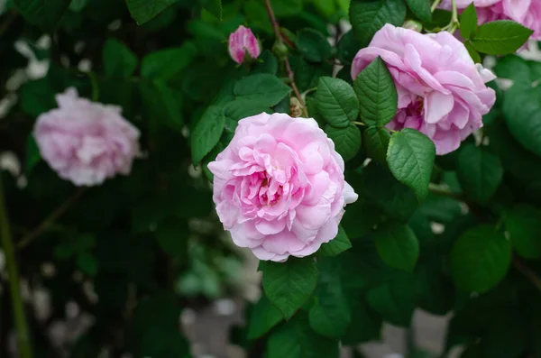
### Which sits further from the lens, the green leaf @ 329,304 or the thin branch @ 50,219?
thin branch

### Looking at the picture, what's the actual width of the small green leaflet @ 412,160 in centimeters? Roughly is fine.
2

### Now find how far the small green leaflet @ 412,160 is from the green leaf @ 329,304. (in centimeters) Roughly is fine.
16

### Measure longest side of the small green leaflet @ 412,160. (in centimeters) Roughly is fine.
3

### Where along the depth axis is the small green leaflet @ 412,160, counting from the camera in centimeters? Roughly is fine.
45

